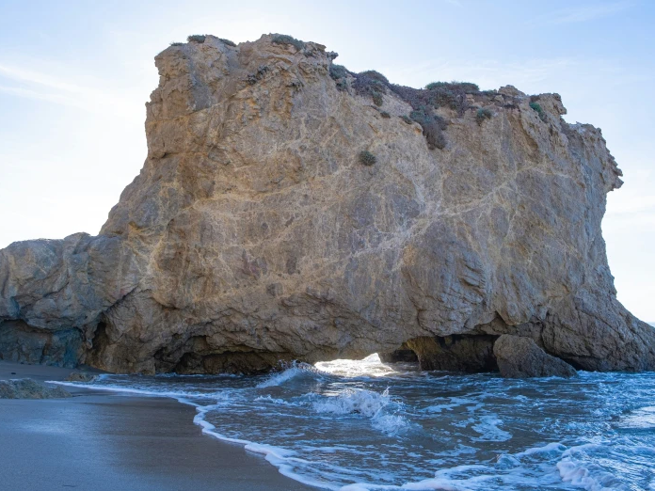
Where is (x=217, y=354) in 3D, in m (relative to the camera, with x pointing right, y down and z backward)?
(-2.98, 2.95, -16.76)

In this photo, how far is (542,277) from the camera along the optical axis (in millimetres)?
17251

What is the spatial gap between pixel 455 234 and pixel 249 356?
253 inches

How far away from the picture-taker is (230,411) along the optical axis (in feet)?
31.2

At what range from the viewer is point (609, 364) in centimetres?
1769

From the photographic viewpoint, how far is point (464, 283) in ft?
51.5

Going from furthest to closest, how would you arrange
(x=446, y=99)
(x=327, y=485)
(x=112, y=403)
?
(x=446, y=99)
(x=112, y=403)
(x=327, y=485)

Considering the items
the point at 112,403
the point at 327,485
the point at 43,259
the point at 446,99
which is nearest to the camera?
the point at 327,485

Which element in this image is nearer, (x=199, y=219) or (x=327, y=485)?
(x=327, y=485)

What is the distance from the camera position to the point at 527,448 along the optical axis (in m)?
7.50

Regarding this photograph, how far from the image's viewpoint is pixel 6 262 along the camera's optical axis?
13.9 m

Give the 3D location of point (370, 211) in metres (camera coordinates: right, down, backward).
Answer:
(1.07, -0.86, -15.33)

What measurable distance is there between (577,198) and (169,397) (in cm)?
1331

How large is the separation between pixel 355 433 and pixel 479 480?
93.2 inches

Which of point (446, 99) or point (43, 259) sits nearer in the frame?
point (43, 259)

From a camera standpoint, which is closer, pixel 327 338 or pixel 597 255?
pixel 327 338

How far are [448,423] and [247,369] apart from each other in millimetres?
8880

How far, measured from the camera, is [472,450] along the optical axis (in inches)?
289

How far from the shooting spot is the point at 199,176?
50.0 feet

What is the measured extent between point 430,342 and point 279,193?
757cm

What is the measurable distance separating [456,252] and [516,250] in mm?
2466

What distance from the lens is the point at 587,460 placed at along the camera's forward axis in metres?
6.77

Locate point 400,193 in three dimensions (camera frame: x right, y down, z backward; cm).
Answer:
(187, -134, -1576)
